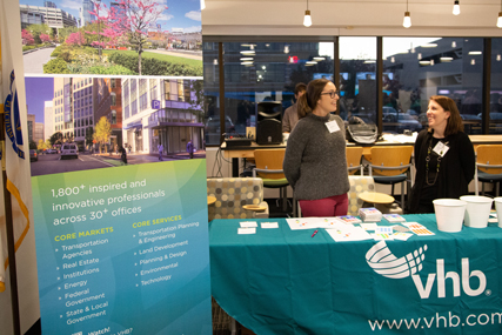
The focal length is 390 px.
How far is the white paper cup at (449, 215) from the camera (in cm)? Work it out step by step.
Endpoints: (449, 198), (449, 232)
True span ≈ 19.0 cm
Apparent span = 232 − 198 = 34 px
Distance from the camera = focal length × true span ÷ apparent span = 390 × 19.0 ÷ 34 = 217.9 cm
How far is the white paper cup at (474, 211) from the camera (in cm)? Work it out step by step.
Endpoints: (460, 199), (493, 199)
True span ≈ 19.2 cm
Apparent span = 493 − 460 = 33 px
Distance from the camera = focal length × true span ÷ apparent span = 390 × 19.2 ÷ 33 = 226.9 cm
